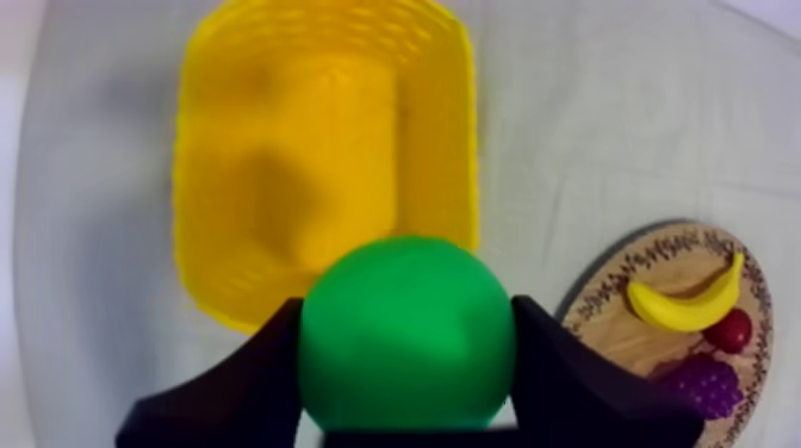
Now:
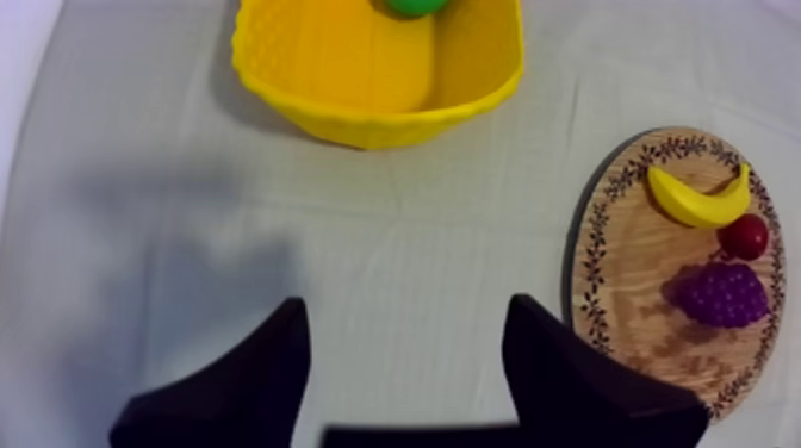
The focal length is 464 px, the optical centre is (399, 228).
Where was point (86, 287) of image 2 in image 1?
[98, 410]
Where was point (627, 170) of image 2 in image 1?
[605, 286]
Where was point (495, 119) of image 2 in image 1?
hidden
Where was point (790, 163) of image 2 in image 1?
[794, 229]
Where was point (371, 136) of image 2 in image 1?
hidden
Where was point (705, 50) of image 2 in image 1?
[711, 116]
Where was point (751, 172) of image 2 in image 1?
[747, 257]
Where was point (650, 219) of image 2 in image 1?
[627, 326]
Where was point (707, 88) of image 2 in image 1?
[709, 164]
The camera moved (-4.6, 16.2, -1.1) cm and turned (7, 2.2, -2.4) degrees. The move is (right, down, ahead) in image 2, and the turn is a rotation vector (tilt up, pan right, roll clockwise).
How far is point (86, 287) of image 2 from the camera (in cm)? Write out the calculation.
Same point in image 1: (98, 410)
Lens distortion: too large to triangulate
Depth by eye ≈ 34.2 cm
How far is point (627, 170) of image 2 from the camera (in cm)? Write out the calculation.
Same point in image 1: (605, 286)
Lens distortion: too large to triangulate
Depth by eye ≈ 39.8 cm
